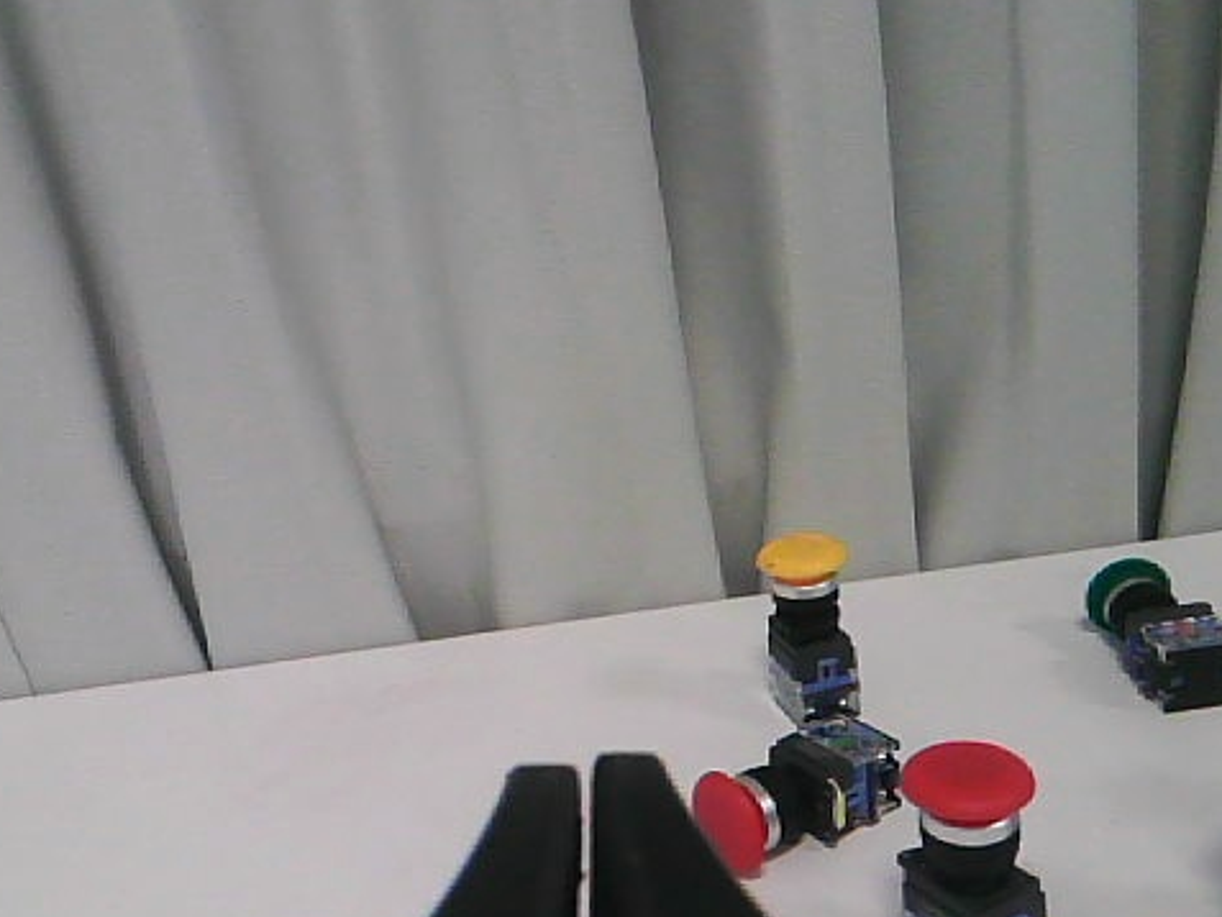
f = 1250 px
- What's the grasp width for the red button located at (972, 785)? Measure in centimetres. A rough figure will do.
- Probably around 4 cm.
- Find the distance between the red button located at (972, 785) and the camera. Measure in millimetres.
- Estimated at 361 mm.
